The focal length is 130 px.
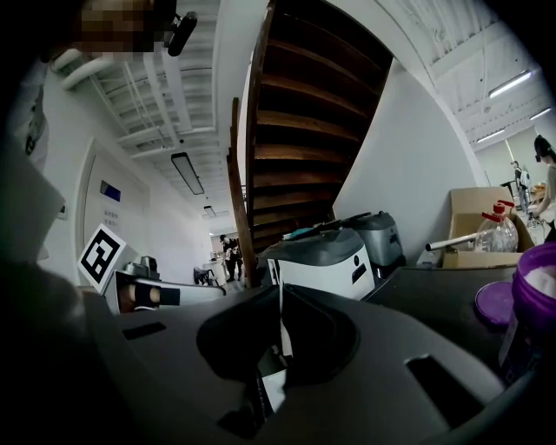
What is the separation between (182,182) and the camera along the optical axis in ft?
7.618

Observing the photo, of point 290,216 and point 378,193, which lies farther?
point 290,216

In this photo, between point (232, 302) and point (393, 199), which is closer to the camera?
point (232, 302)

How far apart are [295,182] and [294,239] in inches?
31.96

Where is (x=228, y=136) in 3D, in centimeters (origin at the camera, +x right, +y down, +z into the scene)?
(-63.5, -100.0, 133.2)

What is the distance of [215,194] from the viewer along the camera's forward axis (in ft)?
11.215

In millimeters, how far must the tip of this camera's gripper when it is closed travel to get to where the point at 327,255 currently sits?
472

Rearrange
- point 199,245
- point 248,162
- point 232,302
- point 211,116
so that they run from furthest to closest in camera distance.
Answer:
point 199,245 > point 211,116 > point 248,162 > point 232,302

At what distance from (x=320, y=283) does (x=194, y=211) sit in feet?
14.310

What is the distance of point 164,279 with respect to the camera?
1.454 m

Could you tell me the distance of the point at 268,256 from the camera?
2.435ft

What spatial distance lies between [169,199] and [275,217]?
2298 mm

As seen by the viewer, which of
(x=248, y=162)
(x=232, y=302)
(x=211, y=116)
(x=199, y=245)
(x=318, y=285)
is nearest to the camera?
(x=232, y=302)

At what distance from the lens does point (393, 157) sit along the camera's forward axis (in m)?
1.020

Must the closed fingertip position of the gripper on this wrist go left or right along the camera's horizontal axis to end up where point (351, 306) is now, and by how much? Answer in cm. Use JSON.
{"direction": "right", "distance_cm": 4.7}

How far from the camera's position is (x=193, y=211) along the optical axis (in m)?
3.615

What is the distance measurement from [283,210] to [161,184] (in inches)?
90.65

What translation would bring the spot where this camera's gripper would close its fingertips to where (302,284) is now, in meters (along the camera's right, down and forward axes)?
(0.100, 0.228, 0.445)

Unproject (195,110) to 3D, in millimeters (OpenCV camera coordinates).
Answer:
(-929, -1186, 1003)

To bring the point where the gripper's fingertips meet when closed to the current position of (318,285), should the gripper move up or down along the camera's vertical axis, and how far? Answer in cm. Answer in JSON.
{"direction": "down", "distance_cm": 21.4}

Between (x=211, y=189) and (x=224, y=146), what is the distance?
1.941 meters

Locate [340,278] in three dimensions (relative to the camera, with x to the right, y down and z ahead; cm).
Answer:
(25.2, 24.3, 51.0)

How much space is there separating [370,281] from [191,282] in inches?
122.25

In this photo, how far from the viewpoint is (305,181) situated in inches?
55.39

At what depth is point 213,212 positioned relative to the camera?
404.7 centimetres

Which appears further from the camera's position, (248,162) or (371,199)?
(371,199)

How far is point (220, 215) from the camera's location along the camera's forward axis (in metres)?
4.646
